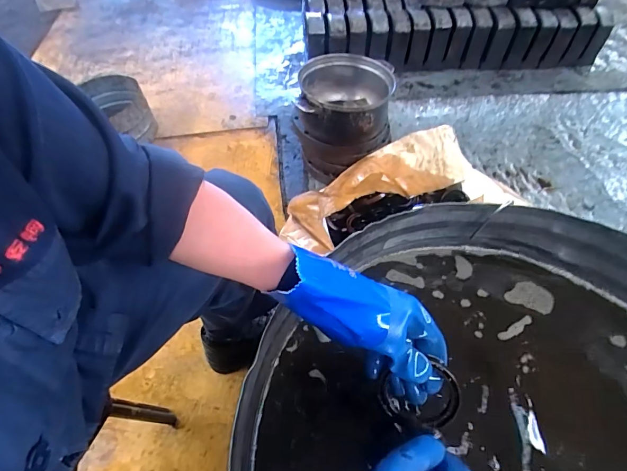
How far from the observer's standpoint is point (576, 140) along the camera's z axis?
1100 millimetres

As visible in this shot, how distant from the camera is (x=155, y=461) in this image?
0.690m

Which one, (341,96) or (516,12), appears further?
(516,12)

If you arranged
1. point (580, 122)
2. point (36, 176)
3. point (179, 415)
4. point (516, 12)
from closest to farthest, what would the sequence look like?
point (36, 176)
point (179, 415)
point (580, 122)
point (516, 12)

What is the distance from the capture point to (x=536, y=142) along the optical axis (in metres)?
1.118

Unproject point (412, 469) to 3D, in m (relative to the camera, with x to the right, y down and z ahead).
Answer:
(0.078, 0.183, 0.291)

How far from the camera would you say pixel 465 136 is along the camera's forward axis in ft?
3.738

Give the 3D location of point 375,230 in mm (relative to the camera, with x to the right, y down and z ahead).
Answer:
(82, -6, 495)

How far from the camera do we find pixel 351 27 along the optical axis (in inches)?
50.91

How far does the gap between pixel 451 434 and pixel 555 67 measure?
56.52 inches

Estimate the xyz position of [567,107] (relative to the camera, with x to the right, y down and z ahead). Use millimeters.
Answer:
(785, -395, 1152)

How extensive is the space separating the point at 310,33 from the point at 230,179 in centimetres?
111.0

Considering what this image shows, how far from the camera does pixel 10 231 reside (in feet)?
0.745

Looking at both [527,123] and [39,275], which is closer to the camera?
[39,275]

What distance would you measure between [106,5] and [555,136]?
2.206m

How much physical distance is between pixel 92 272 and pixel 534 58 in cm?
154.6

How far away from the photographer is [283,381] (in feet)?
1.562

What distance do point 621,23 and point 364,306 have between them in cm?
188.5

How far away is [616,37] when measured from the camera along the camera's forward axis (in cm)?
146.6

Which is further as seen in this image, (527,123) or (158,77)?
(158,77)

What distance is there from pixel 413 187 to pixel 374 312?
0.612m

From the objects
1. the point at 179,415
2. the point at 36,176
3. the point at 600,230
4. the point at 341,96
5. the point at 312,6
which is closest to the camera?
the point at 36,176

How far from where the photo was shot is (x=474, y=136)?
1142 millimetres
